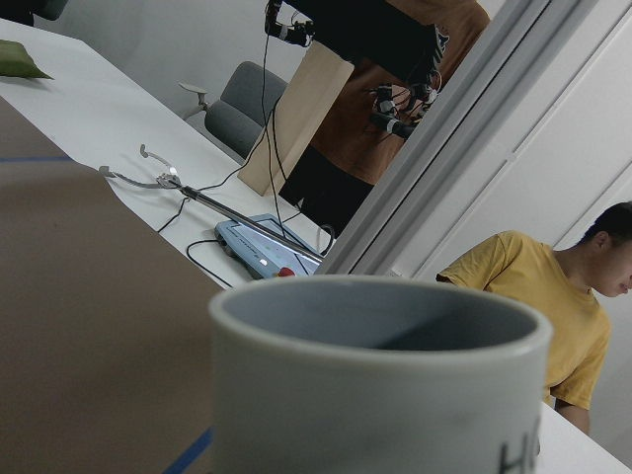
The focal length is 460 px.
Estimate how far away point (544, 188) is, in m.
2.156
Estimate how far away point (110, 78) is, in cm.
129.7
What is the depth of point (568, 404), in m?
1.404
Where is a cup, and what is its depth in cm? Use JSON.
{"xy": [348, 374], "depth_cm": 8.7}
